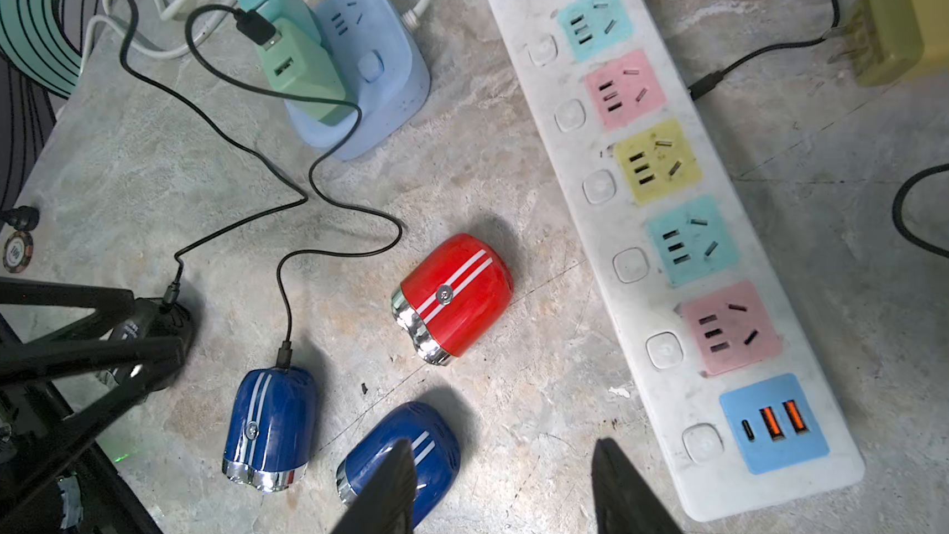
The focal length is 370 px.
Q: need width of the blue shaver at pixel <275, 403>
Use inches. Just the number.
A: 2.1
Q: Tell me which of the blue shaver at pixel <275, 403> and the white power strip is more distant from the lens.
A: blue shaver
Q: Give the 3D distance separating the blue shaver at pixel <275, 403> and the white power strip at pixel <747, 422>. Use inches. Just the number.
A: 10.7
